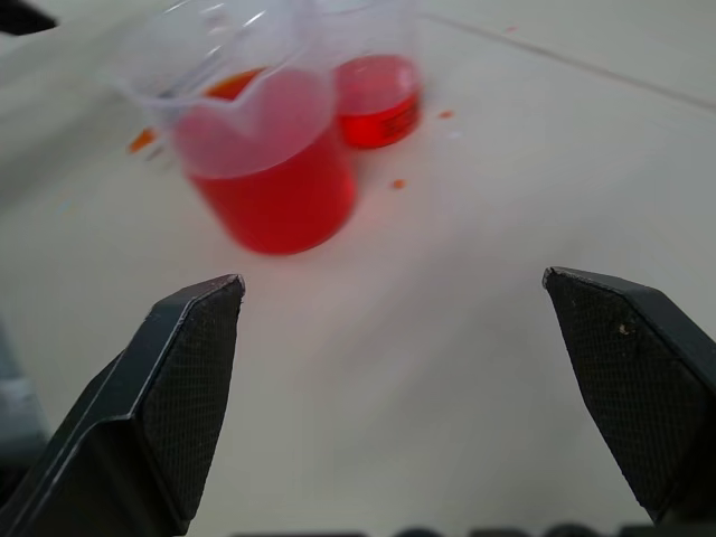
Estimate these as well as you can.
From where the picture was taken, point column 563, row 309 is about 97mm away.
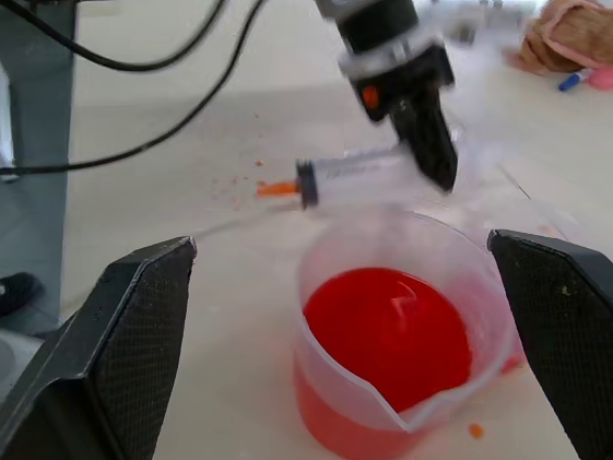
From where the picture was taken, point column 369, row 45 is about 245mm away.
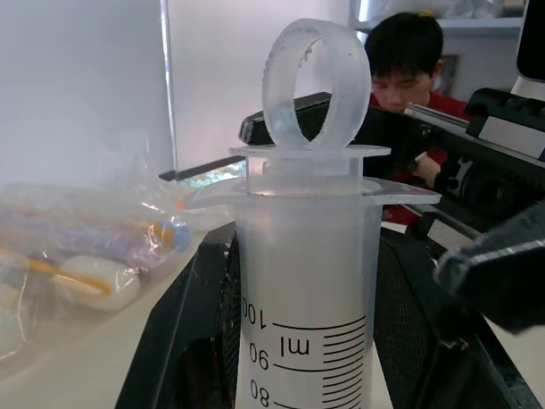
From where the picture was taken, point column 408, row 290 is about 68mm away.
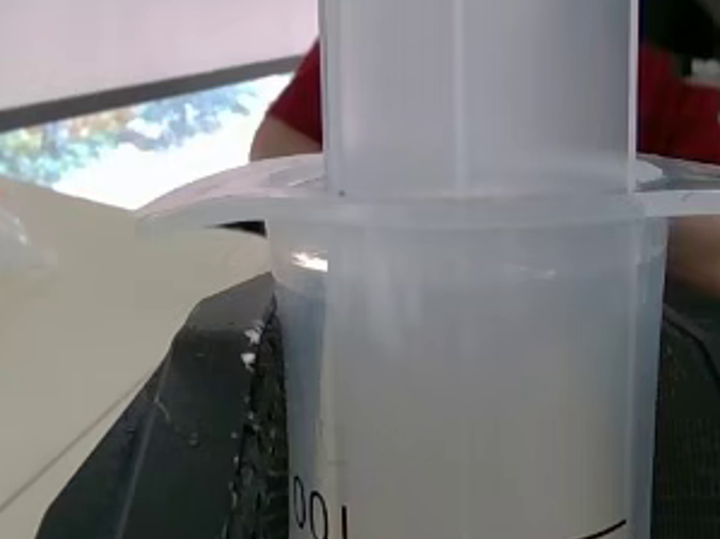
From where the picture was taken, point column 350, row 443 is about 84mm away.
